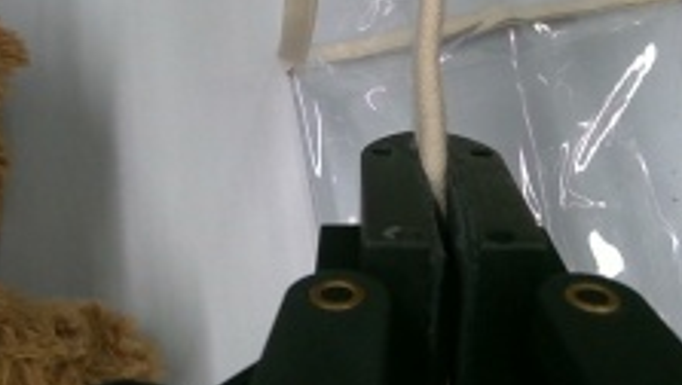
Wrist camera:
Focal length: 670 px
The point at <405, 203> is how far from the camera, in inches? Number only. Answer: 3.5
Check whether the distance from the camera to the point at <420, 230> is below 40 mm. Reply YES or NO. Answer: NO.
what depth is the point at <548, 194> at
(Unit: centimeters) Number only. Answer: 29.5
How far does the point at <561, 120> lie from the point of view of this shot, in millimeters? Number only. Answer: 304
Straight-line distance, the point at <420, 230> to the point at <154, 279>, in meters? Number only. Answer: 0.225
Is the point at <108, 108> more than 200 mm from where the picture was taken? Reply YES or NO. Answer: YES.
